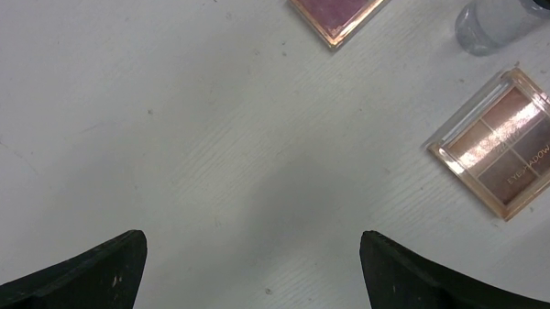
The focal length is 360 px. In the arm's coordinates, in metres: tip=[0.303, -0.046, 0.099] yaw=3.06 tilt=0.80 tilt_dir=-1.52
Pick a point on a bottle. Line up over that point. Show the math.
Bottle: at (516, 3)
Spot straight below the gripper: (277, 209)
Gap right in the image ≈ 0.115 m
Gap up in the image ≈ 0.102 m
Image right, in the arm's axes = (cos(yaw), sin(yaw)) = (cos(3.06), sin(3.06)) = (-0.997, 0.082)
Image up, in the arm's axes = (-sin(yaw), cos(yaw)) = (-0.082, -0.997)
Move = gap right · image right + gap up · image up = 0.115 · (-0.997, 0.082) + 0.102 · (-0.082, -0.997) = (-0.123, -0.092) m
Target = tip + move = (0.303, -0.046) + (-0.123, -0.092) = (0.180, -0.138) m
Distance to move = √((-0.123)² + (-0.092)²) = 0.154 m
Already lined up (within 0.02 m)? 0.154 ≥ 0.02, so no
